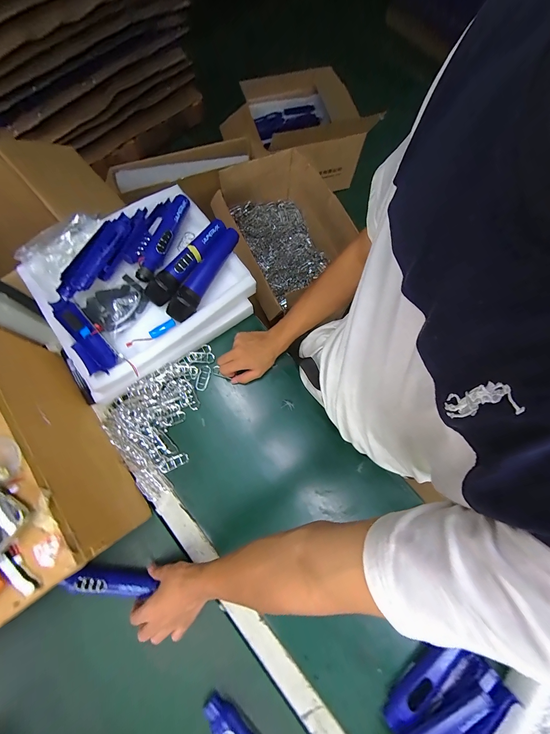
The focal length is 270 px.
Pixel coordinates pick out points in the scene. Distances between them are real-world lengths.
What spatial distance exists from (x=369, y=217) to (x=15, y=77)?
6.222ft

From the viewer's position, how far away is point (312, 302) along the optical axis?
0.48 meters

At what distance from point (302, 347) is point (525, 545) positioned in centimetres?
44.3

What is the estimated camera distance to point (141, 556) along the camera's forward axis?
48.6cm

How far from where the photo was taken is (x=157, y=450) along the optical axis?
516 mm

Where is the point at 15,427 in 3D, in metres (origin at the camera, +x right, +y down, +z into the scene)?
(-0.328, 0.077, 0.340)

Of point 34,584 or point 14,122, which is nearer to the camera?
point 34,584

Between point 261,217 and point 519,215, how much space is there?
1.02m

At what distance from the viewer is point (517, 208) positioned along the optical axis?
13.8 cm

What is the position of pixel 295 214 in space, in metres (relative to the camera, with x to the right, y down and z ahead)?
(0.078, -0.587, 1.035)

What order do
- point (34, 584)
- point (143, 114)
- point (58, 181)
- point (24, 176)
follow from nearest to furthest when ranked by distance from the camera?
point (34, 584) < point (24, 176) < point (58, 181) < point (143, 114)

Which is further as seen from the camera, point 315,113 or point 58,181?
point 315,113

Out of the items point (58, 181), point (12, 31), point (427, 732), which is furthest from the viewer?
point (12, 31)

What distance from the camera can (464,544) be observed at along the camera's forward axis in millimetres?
152

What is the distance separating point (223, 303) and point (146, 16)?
70.65 inches

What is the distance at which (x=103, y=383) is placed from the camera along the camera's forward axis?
47.2 centimetres

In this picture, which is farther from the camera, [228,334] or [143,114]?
[143,114]

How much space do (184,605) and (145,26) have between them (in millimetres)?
2246

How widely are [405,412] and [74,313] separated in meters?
0.56

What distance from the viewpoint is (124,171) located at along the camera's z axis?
3.476 feet

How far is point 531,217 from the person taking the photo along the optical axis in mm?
132

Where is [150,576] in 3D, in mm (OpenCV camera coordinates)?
(-213, 358, 459)

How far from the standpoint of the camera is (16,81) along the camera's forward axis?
122.0 cm
